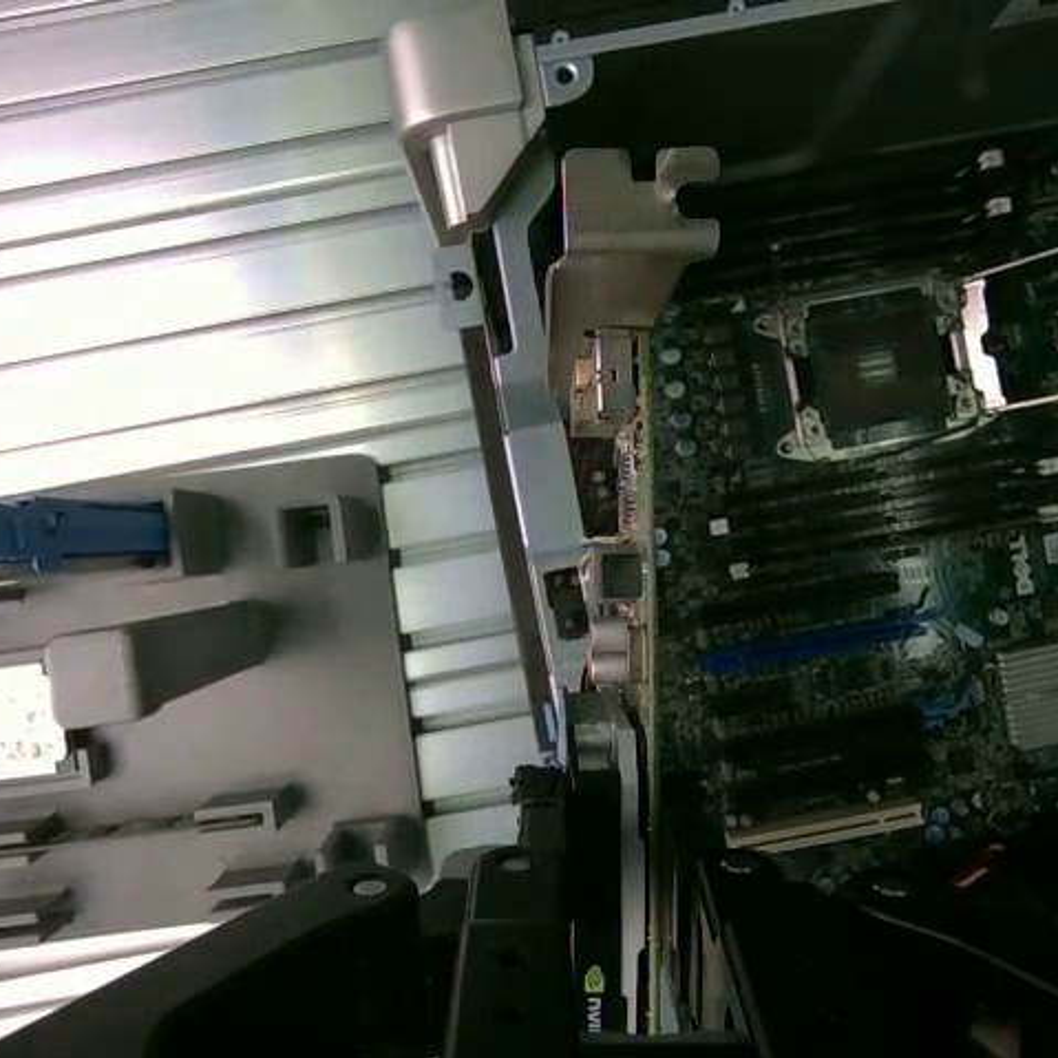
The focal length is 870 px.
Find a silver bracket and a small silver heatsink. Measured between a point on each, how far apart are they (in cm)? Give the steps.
Silver bracket: pixel (464, 82), depth ≈ 23.8 cm
Small silver heatsink: pixel (1054, 690), depth ≈ 38.7 cm
Difference across the image ≈ 31.4 cm
Depth difference = 38.7 - 23.8 = 14.9 cm
Straight-line distance = √(difference across the image² + depth difference²) = √(31.4² + 14.9²) = 34.8 cm
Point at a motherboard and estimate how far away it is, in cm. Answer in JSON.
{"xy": [942, 595], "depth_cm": 39.0}
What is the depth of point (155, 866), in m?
0.40
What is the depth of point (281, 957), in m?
0.09
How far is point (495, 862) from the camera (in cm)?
11.1
